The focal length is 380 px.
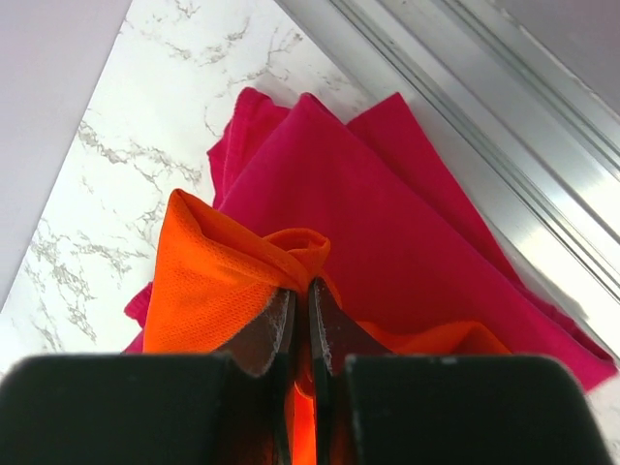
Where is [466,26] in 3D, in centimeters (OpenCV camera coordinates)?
(8.0, -10.4, 18.9)

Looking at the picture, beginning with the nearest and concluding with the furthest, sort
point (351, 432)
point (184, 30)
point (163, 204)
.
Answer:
point (351, 432), point (184, 30), point (163, 204)

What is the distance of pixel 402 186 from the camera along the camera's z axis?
186 mm

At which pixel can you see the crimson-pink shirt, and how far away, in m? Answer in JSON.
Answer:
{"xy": [387, 223], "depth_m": 0.191}

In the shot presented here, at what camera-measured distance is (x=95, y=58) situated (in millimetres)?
295

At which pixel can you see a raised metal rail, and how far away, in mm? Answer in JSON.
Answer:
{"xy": [504, 107], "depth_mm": 189}

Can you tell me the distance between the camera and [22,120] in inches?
11.75

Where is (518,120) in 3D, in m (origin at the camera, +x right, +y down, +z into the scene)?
(0.105, -0.056, 0.187)

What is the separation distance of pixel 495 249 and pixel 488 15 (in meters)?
0.11

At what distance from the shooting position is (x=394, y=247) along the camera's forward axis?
0.19 metres

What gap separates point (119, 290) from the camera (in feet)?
1.17

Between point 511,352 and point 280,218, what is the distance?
13.1 centimetres

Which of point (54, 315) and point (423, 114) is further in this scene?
point (54, 315)

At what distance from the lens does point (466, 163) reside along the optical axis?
0.649 ft

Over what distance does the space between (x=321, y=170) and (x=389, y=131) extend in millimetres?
42

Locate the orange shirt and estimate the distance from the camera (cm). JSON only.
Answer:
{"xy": [222, 281], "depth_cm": 13.8}

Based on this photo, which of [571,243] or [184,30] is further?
[184,30]

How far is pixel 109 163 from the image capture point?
0.33 metres

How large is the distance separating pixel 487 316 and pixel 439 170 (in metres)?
0.07

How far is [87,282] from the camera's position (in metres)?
0.38
